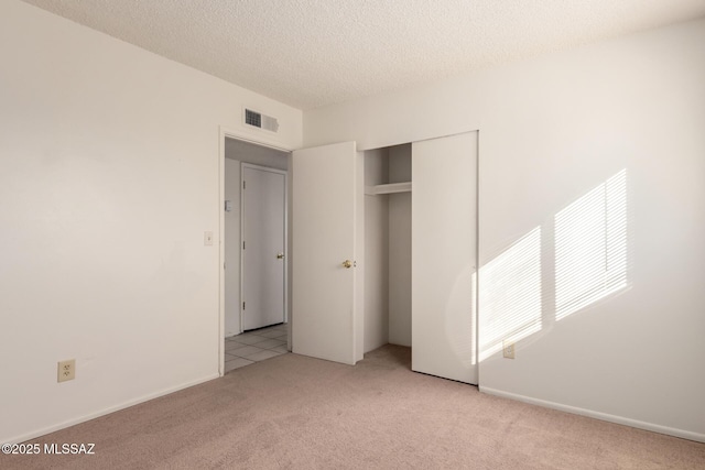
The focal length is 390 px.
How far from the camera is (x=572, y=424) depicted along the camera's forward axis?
2443mm

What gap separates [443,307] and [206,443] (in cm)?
196

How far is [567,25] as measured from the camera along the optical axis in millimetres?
2416

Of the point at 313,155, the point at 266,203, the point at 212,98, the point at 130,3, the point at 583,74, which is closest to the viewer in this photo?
the point at 130,3

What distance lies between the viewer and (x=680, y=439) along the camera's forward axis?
2.27 metres

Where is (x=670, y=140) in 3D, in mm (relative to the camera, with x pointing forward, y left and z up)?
(2373, -1920, 572)

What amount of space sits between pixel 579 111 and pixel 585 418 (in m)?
2.02

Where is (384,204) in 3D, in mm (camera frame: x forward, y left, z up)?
(4336, -359, 341)

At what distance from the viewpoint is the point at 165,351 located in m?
2.92

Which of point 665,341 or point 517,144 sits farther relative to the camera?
point 517,144

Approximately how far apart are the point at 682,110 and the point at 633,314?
1.26 metres

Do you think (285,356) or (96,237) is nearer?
(96,237)

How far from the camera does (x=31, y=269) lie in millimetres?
2277

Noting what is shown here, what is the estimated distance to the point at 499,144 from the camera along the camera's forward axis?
2.95 meters

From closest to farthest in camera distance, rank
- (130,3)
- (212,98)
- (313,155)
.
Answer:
1. (130,3)
2. (212,98)
3. (313,155)

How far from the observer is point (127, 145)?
2707 millimetres

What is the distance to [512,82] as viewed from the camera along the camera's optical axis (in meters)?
2.92

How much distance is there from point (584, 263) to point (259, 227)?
3964 mm

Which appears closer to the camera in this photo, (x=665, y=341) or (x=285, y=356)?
(x=665, y=341)

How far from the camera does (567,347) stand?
265 centimetres

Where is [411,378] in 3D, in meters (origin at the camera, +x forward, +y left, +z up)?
(3.25, -0.49, -1.19)

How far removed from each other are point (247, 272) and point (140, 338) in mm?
2456

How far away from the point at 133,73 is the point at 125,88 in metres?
0.14
